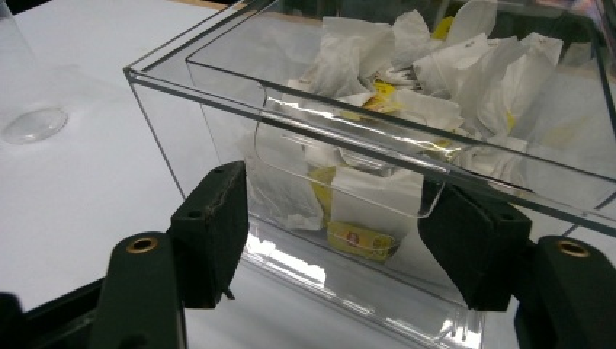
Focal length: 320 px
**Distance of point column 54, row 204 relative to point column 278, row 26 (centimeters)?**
18.7

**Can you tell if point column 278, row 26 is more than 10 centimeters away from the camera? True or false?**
true

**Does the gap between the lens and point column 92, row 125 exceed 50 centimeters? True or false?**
false

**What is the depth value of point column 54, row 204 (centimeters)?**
20.9

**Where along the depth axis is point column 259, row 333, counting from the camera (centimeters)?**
15.5

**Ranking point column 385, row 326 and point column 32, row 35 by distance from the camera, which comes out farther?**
point column 32, row 35

